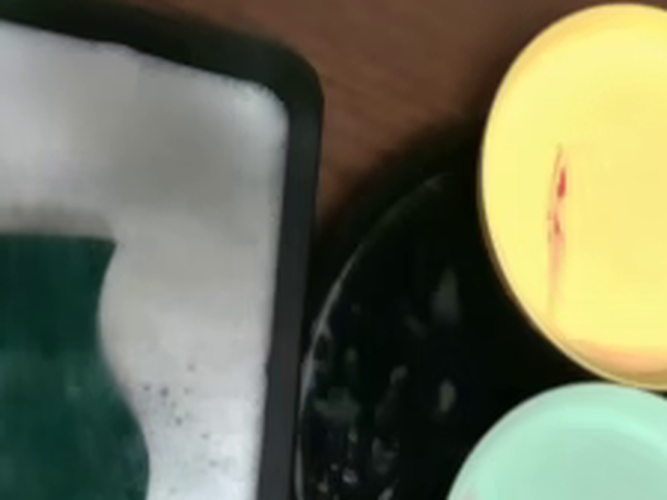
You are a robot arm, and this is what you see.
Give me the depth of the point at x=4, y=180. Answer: 376 mm.
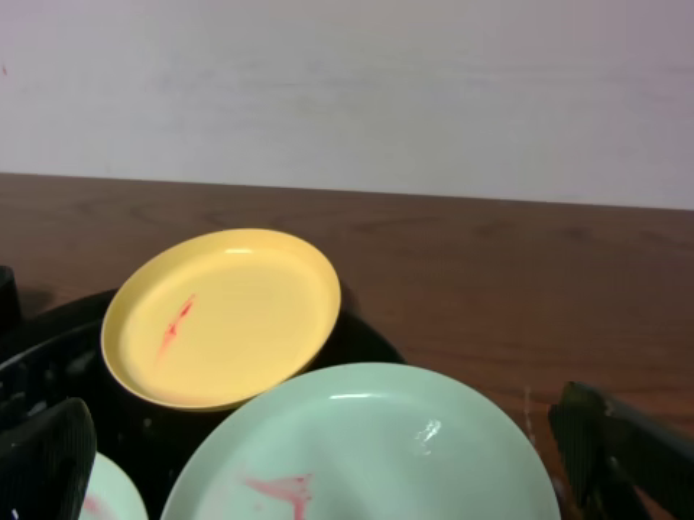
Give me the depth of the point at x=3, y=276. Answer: 388 mm.
